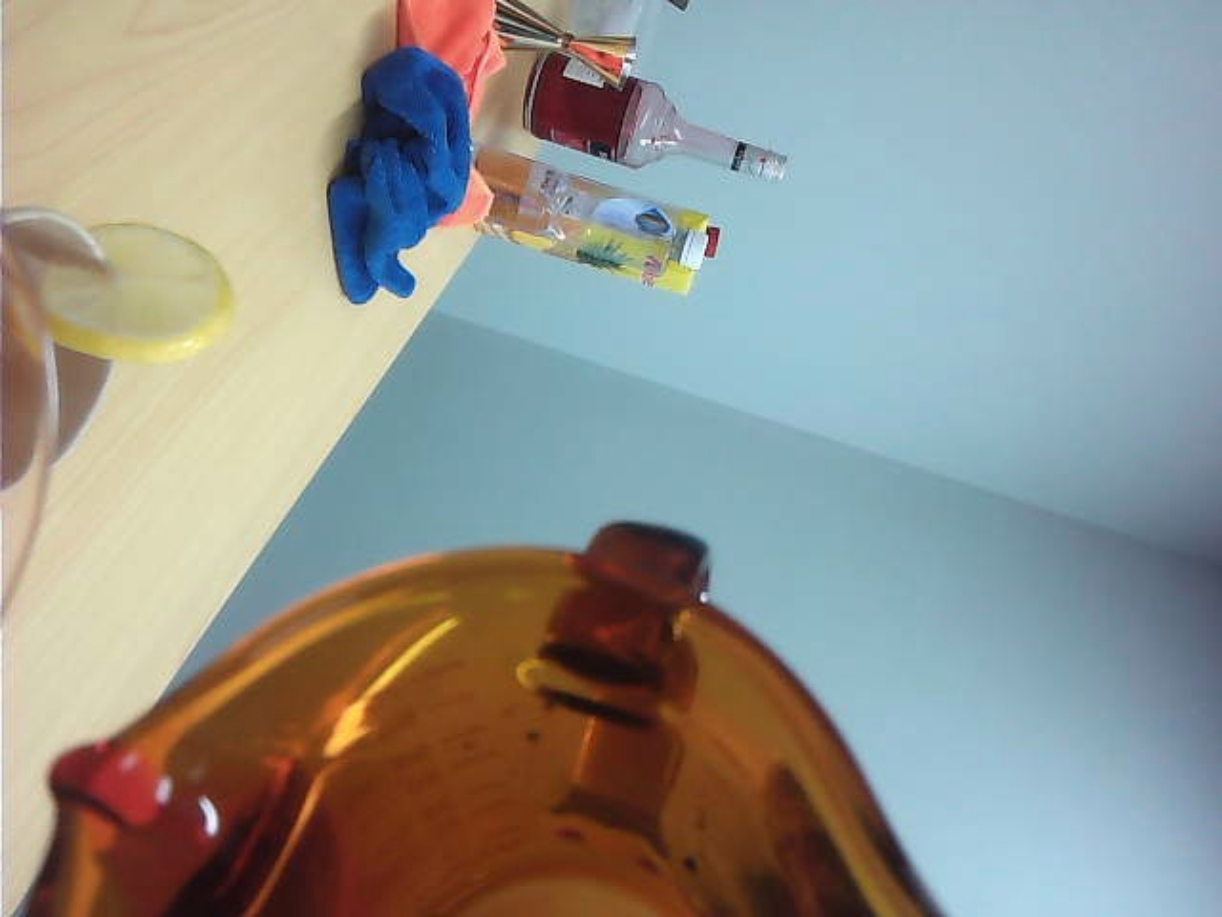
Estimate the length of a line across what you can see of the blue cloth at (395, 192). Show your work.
Real size ~ 17.4 cm
Opposite edges: (362, 303), (437, 60)
Apparent size = sqrt((437 - 362)**2 + (303 - 60)**2) = 254 px
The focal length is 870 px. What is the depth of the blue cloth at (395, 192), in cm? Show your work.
Distance = focal length * real size / apparent size = 870 * 17.4 / 254 = 59.6 cm
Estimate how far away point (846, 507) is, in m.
2.333
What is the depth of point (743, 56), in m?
1.773
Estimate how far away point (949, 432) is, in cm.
233.2
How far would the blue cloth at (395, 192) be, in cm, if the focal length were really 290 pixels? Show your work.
Distance = focal length * real size / apparent size = 290 * 17.4 / 254 = 19.9 cm
